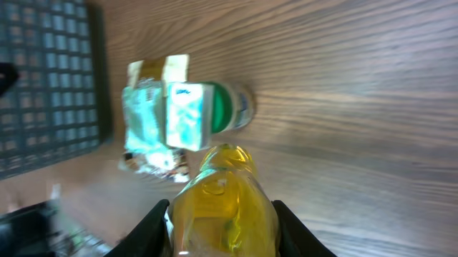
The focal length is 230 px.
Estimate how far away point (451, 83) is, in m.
0.217
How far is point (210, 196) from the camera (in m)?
0.078
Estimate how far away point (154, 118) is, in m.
0.390
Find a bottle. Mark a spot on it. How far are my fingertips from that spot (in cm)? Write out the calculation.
Where the fingertips would meet: at (226, 212), depth ≈ 9.5 cm
Bottle: at (222, 210), depth ≈ 7.4 cm
Forward = object depth − fingertip depth = 7.4 − 9.5 = -2.1 cm
Right of the fingertips ≈ -0.1 cm
Down from the fingertips ≈ -0.8 cm
Total distance = √(forward² + right² + down²) = √((-2.1)² + (-0.1)² + (-0.8)²) = 2.2 cm
